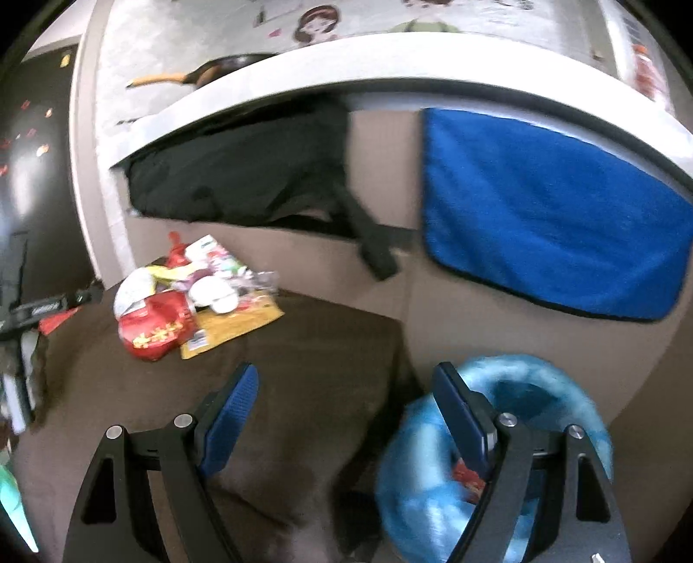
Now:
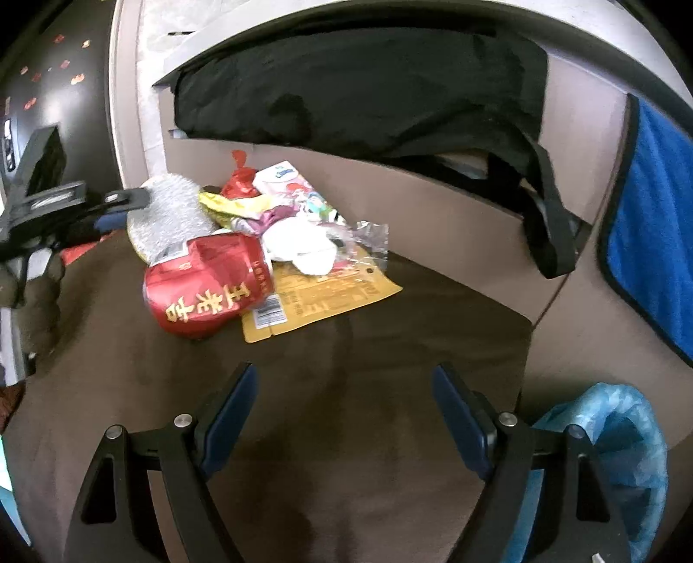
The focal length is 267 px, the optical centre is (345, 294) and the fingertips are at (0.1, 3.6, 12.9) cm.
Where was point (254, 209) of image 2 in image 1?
[185, 274]
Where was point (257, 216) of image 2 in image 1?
[187, 278]
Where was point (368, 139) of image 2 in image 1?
[254, 212]
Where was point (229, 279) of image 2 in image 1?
[170, 319]
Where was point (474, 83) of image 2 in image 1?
[305, 153]
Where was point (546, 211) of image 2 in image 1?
[358, 233]
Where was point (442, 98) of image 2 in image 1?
[289, 171]
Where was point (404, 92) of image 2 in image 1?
[267, 173]
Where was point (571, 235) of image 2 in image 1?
[389, 244]
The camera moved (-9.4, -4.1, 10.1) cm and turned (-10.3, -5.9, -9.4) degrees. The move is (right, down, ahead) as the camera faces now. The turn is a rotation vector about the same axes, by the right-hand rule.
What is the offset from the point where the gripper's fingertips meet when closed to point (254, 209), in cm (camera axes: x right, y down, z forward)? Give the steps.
Same point in image 1: (185, 274)
Lens distortion: too large to triangulate
Depth ≈ 24.0 cm
Right of the camera ≈ -8.9 cm
Down from the camera ≈ -8.2 cm
From the fingertips = (right, down, depth) - fingertips = (-8.9, -8.2, 24.0) - (0.1, 3.6, 12.9) = (-9.0, -11.8, 11.1) cm
Would closing now pinch that exact spot? no
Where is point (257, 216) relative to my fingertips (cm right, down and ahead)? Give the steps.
Same point in image 1: (187, 278)
Lens distortion: too large to triangulate
Depth ≈ 23.3 cm
Right of the camera ≈ -8.2 cm
Down from the camera ≈ -7.2 cm
From the fingertips = (right, down, depth) - fingertips = (-8.2, -7.2, 23.3) - (0.1, 3.6, 12.9) = (-8.3, -10.8, 10.4) cm
Would closing now pinch that exact spot? no
